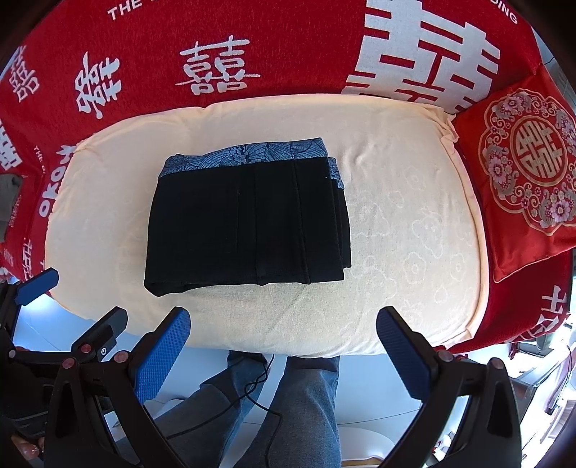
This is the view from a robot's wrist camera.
- So how far is the surface at (170, 207) from the surface at (440, 202)? Measure in centimetres. Answer in a sentence.
- Measured point to point, the surface at (170, 207) and the surface at (440, 202) are 46.2 centimetres apart.
- Which of the surface at (396, 109) or the surface at (170, 207) is the shorter distance from the camera? Answer in a sentence.
- Of the surface at (396, 109) and the surface at (170, 207), the one in front from the camera's view is the surface at (170, 207).
- Which has the larger distance to the camera, the surface at (369, 194) or the surface at (279, 151)? Answer in a sentence.
- Checking the surface at (369, 194) against the surface at (279, 151), the farther from the camera turns out to be the surface at (369, 194).
- Estimate how far from the lens the surface at (333, 271) is. Measure in centimetres. Answer in a sentence.
- The distance between the camera and the surface at (333, 271) comes out to 25.7 centimetres.
- Please determine how far apart the surface at (369, 194) and the surface at (396, 109) are. Measure in centimetres. Answer in a sentence.
- The surface at (369, 194) and the surface at (396, 109) are 25.5 centimetres apart.
- camera to the surface at (300, 148) distance pls
Measure in centimetres. Answer in a sentence.
- Seen from the camera, the surface at (300, 148) lies at a depth of 28.4 centimetres.
- does the camera sit more than 51 centimetres from the surface at (440, 202)
- No
